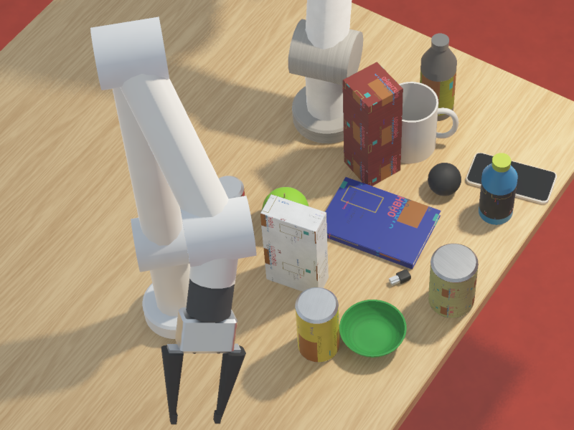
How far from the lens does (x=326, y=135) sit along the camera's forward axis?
255.5 cm

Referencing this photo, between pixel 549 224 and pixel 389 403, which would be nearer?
pixel 389 403

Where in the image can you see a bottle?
(498, 190)

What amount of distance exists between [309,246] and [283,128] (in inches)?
15.04

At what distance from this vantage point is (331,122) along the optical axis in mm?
2559

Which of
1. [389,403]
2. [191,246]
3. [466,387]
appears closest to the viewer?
[191,246]

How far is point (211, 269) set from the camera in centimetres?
195.9

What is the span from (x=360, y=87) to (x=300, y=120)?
0.733 feet

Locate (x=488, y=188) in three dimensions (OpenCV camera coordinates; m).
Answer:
(0.327, -0.044, 2.390)

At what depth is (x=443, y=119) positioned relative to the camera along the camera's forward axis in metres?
2.60

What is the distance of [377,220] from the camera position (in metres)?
2.46

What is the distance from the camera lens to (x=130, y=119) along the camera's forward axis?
77.79 inches

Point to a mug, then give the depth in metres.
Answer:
(425, 129), 2.477 metres

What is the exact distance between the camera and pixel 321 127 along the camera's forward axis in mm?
2554

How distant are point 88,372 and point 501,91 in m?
0.90

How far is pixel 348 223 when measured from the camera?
2455 mm

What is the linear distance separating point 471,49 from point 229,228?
2109 millimetres

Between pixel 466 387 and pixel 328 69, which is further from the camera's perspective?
pixel 466 387

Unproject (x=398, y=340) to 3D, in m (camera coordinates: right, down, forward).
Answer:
(0.175, 0.198, 2.312)
